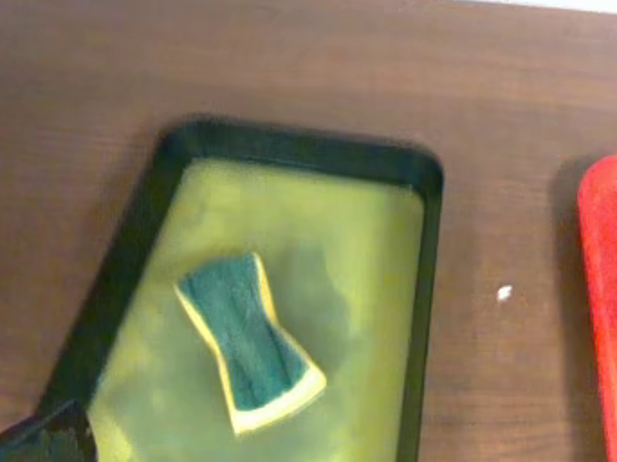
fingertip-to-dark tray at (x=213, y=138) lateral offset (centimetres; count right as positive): -12.0
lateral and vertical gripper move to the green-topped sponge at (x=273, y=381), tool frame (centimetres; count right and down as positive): [-5.8, 13.7]
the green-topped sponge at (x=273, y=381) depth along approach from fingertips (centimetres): 16.6
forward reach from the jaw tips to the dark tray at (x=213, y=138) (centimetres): 32.1
